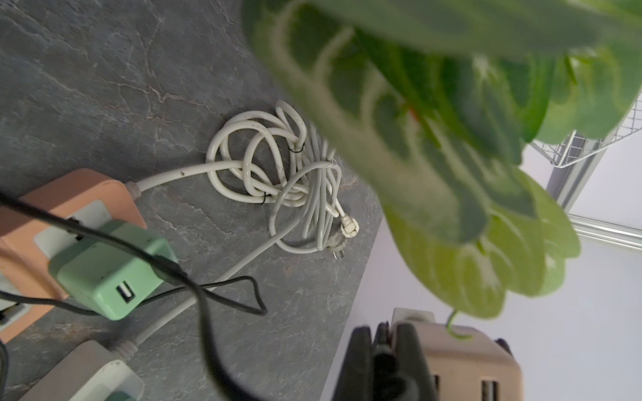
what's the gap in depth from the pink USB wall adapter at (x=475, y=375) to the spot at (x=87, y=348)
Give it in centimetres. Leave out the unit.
16.7

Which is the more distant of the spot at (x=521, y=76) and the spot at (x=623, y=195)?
spot at (x=623, y=195)

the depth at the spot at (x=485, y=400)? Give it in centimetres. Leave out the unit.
9.0

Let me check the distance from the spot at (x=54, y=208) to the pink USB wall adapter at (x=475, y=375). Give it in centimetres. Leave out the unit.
21.9

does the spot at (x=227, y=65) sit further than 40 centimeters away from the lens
No

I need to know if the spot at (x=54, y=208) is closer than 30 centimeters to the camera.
Yes

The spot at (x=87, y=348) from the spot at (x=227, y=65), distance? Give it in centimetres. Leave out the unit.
22.6

